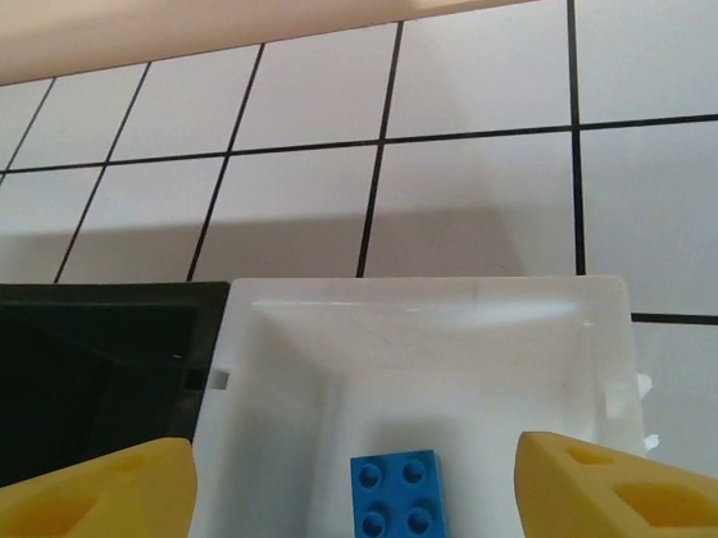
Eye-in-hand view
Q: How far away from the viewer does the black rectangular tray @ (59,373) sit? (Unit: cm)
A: 23 cm.
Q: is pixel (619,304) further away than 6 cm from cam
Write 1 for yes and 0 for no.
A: 1
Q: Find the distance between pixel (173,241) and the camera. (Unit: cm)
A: 30 cm.
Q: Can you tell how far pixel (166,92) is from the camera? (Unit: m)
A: 0.36 m.
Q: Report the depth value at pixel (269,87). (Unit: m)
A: 0.33 m.
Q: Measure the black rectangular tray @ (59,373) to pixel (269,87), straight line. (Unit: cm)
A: 21 cm.
